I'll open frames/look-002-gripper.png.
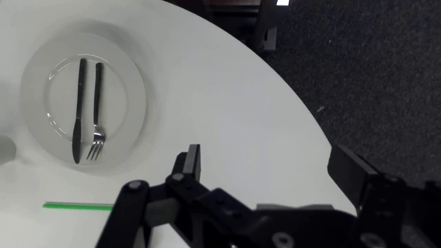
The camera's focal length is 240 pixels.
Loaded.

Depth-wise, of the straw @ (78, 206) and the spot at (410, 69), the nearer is the straw @ (78, 206).
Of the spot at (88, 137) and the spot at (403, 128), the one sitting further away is the spot at (403, 128).
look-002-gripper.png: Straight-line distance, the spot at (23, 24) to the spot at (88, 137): 260mm.
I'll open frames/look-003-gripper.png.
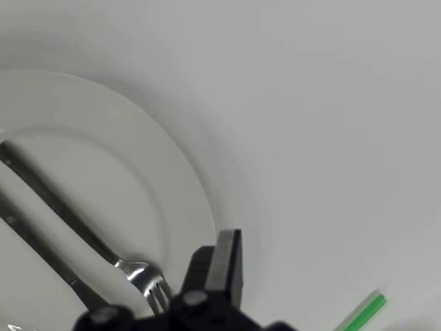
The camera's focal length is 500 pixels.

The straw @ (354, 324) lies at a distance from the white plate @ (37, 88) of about 297mm.
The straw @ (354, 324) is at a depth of 388mm.
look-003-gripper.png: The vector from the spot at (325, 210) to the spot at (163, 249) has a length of 129mm.
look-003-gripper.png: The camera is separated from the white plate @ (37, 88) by 361mm.
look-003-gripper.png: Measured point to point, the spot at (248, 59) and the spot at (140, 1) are 86mm apart.
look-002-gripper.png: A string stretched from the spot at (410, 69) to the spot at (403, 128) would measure 268mm.
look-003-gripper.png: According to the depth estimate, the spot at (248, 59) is 362mm from the camera.
